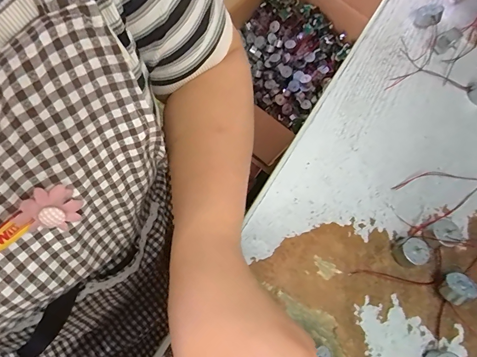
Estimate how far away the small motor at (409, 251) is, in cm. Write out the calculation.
Edge pixels: (391, 251), (432, 251)
Real size ≈ 3.4 cm
Size in pixels = 432 − 391 = 41 px
Focal length ≈ 320 px
Depth = focal length × real size / size in pixels = 320 × 3.4 / 41 = 26.5 cm
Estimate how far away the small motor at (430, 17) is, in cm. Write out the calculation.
Edge pixels: (413, 21), (443, 11)
Real size ≈ 3.5 cm
Size in pixels = √((443 − 413)² + (21 − 11)²) = 32 px
Depth = focal length × real size / size in pixels = 320 × 3.5 / 32 = 35.0 cm
